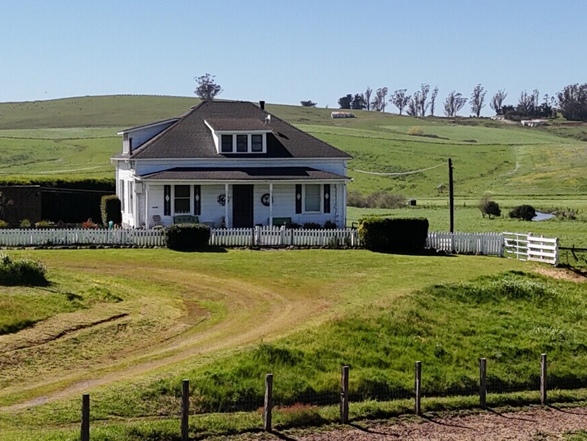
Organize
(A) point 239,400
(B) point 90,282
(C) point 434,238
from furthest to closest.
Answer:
(C) point 434,238 → (B) point 90,282 → (A) point 239,400

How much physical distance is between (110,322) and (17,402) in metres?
7.67

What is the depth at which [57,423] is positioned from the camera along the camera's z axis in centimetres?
2073

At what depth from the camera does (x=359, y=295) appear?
34.5 m

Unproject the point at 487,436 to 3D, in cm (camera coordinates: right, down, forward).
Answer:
(410, 456, 2156)

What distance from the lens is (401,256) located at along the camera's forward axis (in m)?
45.5

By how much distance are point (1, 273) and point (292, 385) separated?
1451cm

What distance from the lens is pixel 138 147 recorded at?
196ft

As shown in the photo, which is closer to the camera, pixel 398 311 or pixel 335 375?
pixel 335 375

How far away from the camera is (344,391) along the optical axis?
22.3m

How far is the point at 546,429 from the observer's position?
2251 cm

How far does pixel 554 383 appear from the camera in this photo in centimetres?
2717

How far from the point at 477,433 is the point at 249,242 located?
27400 mm

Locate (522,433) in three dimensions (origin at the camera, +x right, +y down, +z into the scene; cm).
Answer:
(495, 459, 2199)

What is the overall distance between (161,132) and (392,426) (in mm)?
40489

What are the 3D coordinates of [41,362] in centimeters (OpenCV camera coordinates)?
(-616, 346, 2558)

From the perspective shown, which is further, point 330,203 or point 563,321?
point 330,203

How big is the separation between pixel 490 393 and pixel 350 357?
3654 mm

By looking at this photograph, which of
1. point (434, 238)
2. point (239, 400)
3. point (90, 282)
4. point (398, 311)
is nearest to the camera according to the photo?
point (239, 400)

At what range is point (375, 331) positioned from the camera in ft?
93.3

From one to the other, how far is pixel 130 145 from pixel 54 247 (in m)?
13.8

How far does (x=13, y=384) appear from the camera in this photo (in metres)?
23.9

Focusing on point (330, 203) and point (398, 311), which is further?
point (330, 203)
